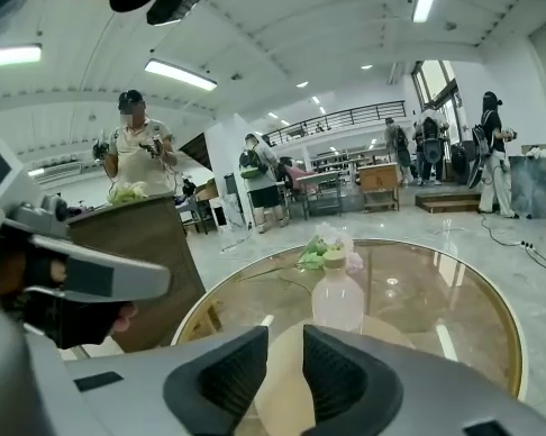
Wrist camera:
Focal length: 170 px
**Using depth, how far is the surface at <221, 147> from the small container located at <338, 292>, in meters? Digits only.**
4.46

**Need to know if the surface at <221, 147> is further from the camera than the small container located at <338, 292>. (Y/N)**
Y.

**What is the direct line distance between the surface at <216, 151> and the surface at <215, 247>, in meters? Digits only.**
2.67

